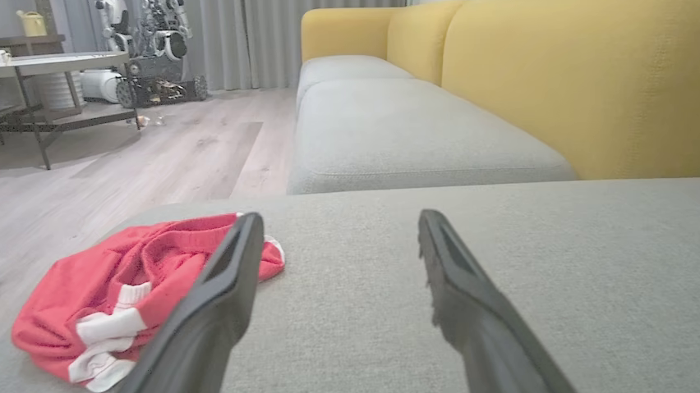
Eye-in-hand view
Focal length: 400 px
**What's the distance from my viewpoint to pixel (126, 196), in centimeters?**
Pixel (126, 196) appears at a camera distance of 146.2 centimeters.

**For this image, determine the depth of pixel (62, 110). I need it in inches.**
Pixel (62, 110) lies at roughly 110.6 inches from the camera.

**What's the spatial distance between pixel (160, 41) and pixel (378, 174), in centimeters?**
Measured in 3D, the distance from pixel (160, 41) to pixel (378, 174) is 309.4 centimeters.

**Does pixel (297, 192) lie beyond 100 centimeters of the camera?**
No.

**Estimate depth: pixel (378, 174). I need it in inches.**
The camera sees pixel (378, 174) at a depth of 29.3 inches.

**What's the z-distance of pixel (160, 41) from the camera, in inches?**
The estimated depth of pixel (160, 41) from the camera is 123.1 inches.

